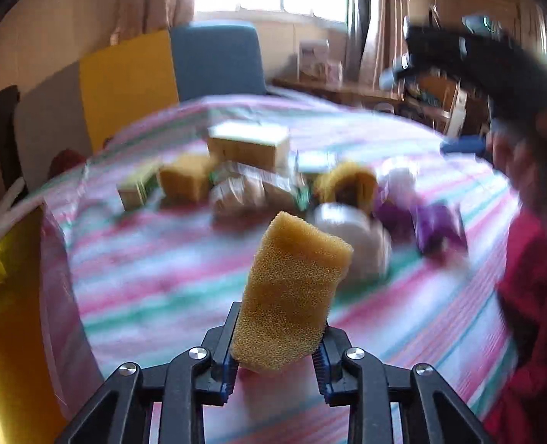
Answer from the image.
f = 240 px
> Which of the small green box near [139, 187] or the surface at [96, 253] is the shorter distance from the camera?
The surface at [96, 253] is nearer the lens.
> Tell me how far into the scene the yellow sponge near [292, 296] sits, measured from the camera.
8.3 cm.
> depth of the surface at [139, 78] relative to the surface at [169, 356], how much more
54.6 cm behind.
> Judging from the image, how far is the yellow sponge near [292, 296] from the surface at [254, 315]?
roughly 1.6 cm
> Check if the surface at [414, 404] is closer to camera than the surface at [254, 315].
Yep.
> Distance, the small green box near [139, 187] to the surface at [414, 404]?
I'd say 28.3 cm.
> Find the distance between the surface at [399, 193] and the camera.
The camera is 25.3 cm from the surface at [399, 193].
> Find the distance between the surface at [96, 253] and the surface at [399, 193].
I get 34.2 cm.
